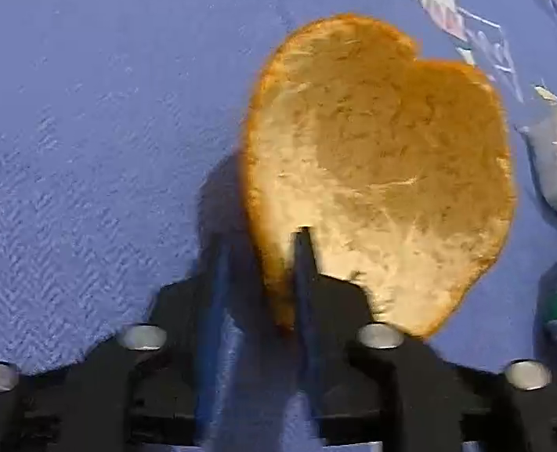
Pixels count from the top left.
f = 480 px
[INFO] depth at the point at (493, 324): 19.7 centimetres
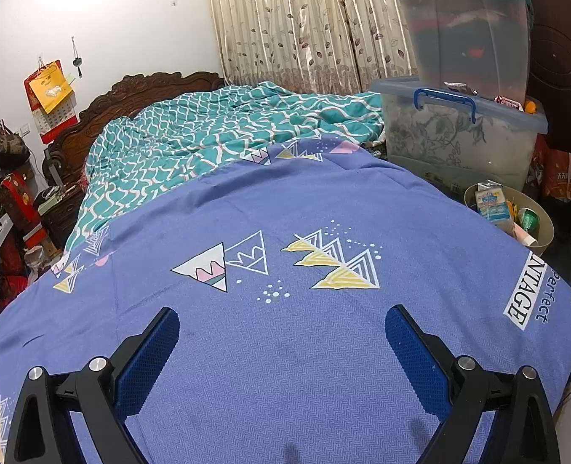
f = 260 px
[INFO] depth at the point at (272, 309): 27.0 centimetres
